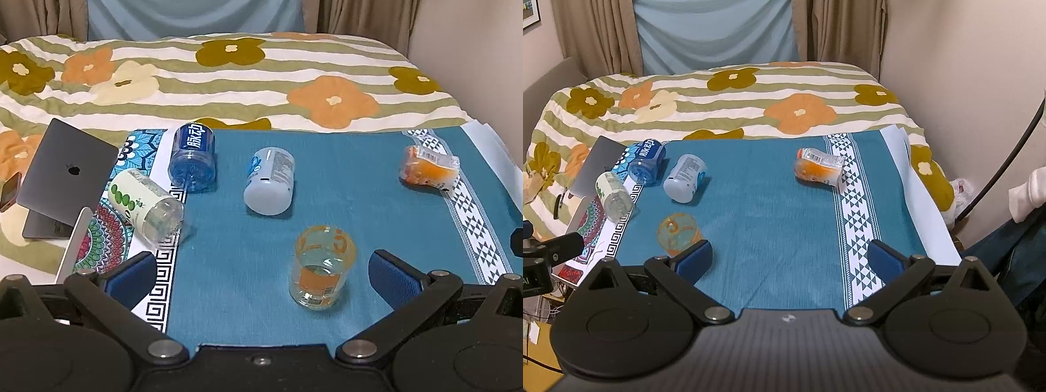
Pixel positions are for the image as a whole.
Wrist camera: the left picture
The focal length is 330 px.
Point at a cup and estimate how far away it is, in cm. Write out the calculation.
Location: (322, 266)
Endpoints: (293, 257), (346, 276)
Span in pixels = √((346 - 293)² + (276 - 257)²) = 56 px
Physical span ≈ 5.2 cm
Distance from the camera = focal length · physical span / span in pixels = 330 · 5.2 / 56 = 30.6 cm
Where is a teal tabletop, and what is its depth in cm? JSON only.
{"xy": [358, 191], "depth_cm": 46.9}
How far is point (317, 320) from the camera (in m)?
0.329
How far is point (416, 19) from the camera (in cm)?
133.9
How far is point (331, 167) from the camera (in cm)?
50.4
